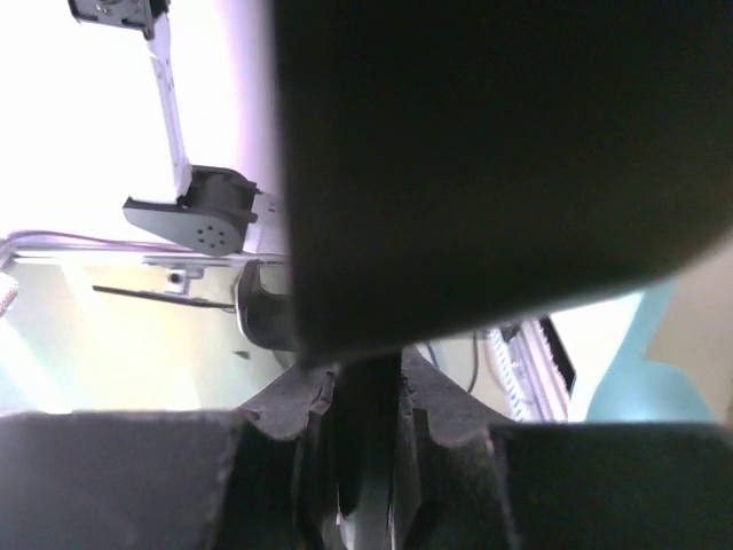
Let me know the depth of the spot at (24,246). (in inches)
It's 37.0 in away.

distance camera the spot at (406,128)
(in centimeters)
4.9 cm from the camera.

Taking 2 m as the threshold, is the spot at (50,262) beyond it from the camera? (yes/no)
no

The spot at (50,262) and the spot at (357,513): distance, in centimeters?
I get 110.1 cm.

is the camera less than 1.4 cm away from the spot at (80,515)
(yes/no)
no

